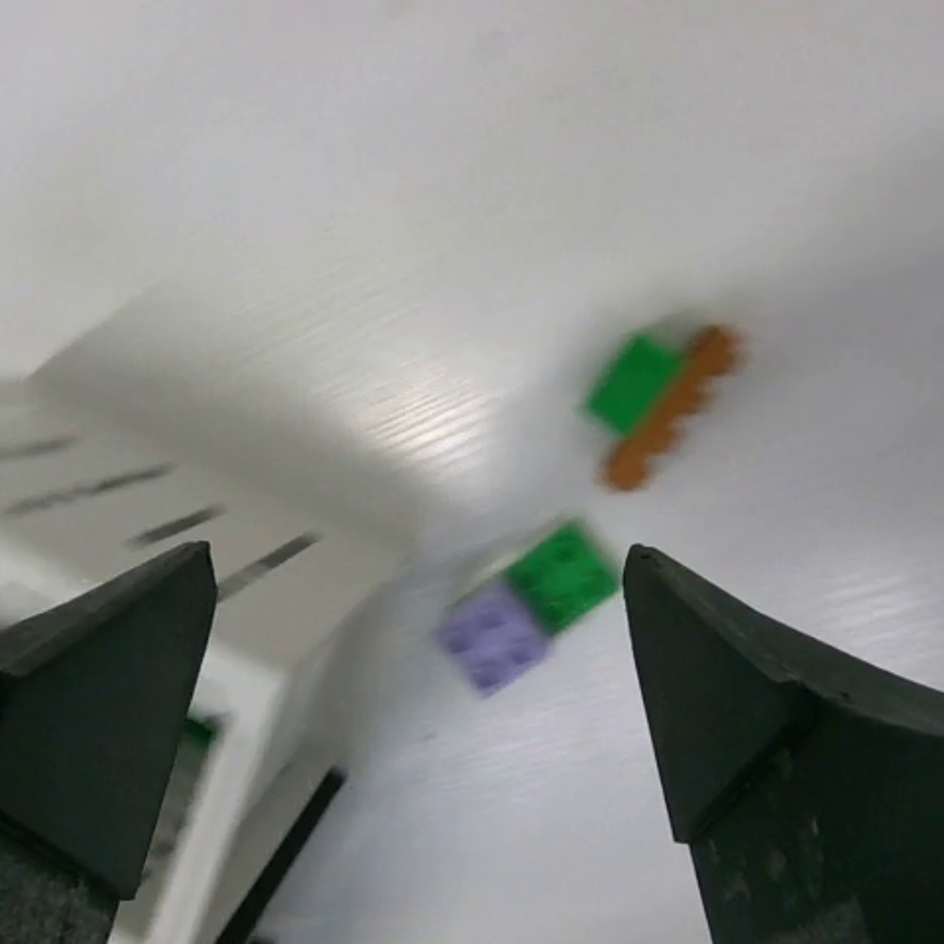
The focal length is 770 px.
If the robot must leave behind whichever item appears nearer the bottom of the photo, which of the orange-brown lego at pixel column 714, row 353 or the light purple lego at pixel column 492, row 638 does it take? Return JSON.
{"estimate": "the orange-brown lego"}
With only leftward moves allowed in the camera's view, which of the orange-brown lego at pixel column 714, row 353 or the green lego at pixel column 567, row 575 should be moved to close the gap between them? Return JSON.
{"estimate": "the orange-brown lego"}
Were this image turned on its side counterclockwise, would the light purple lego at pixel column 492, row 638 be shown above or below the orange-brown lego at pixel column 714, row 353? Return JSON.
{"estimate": "below"}
